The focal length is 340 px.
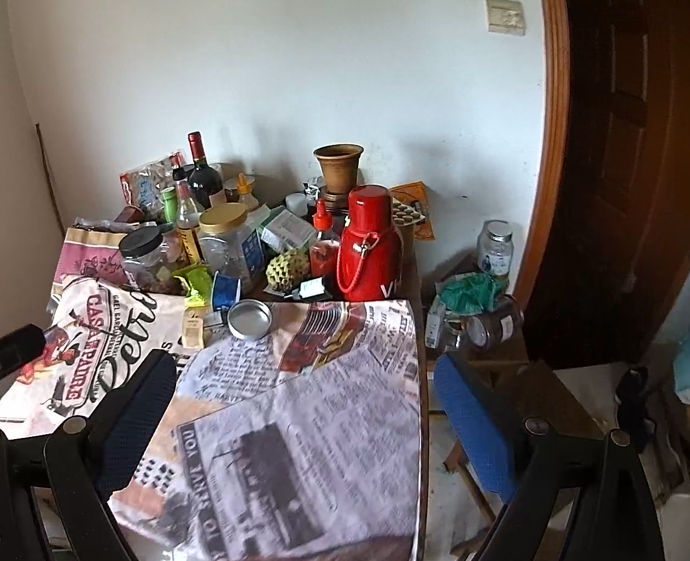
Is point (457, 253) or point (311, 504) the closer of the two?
point (311, 504)

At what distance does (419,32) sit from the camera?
56.6 centimetres

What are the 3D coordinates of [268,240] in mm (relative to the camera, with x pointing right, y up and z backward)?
(-155, 82, -668)

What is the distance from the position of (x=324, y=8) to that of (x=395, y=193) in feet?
1.536

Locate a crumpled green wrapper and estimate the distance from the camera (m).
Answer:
[198, 280], 0.569 m

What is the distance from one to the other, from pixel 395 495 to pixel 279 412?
0.628 ft

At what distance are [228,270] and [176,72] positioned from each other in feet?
1.767

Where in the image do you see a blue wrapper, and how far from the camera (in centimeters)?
(225,292), 55.3 centimeters

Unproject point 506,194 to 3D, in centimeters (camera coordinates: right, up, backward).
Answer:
(42.7, 21.6, -78.5)

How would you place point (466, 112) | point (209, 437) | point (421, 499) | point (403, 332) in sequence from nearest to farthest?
1. point (421, 499)
2. point (209, 437)
3. point (403, 332)
4. point (466, 112)

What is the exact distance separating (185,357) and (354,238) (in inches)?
13.39

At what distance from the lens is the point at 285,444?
38.8cm

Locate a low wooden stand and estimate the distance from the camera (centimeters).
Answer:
(507, 352), 79.8 centimeters

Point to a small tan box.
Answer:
(193, 329)

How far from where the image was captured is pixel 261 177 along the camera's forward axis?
2.680 ft

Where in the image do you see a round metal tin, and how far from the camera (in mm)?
(250, 320), 550 mm

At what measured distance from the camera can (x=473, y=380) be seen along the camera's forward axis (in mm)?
102

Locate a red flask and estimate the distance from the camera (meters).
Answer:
[367, 242], 0.480 meters

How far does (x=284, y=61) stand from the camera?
2.071ft

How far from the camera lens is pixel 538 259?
877 mm

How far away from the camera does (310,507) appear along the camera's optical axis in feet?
1.048

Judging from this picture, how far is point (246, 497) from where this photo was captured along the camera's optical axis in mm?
326

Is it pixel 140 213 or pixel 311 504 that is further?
pixel 140 213
